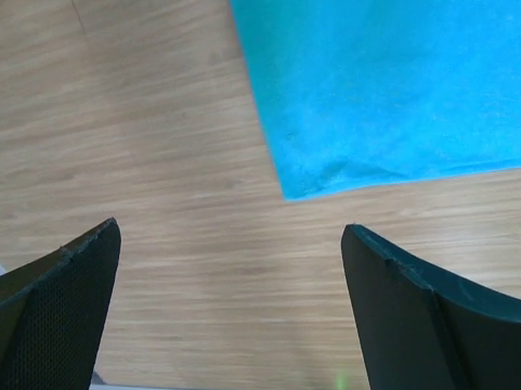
- Give the lateral move that would center the gripper on the turquoise cloth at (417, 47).
[A] left by 7 centimetres [B] right by 7 centimetres
- B
- Quick check: fingertips to the turquoise cloth, along the approach axis, how far?
[A] 3 centimetres [B] 2 centimetres [C] 4 centimetres [D] 6 centimetres
- D
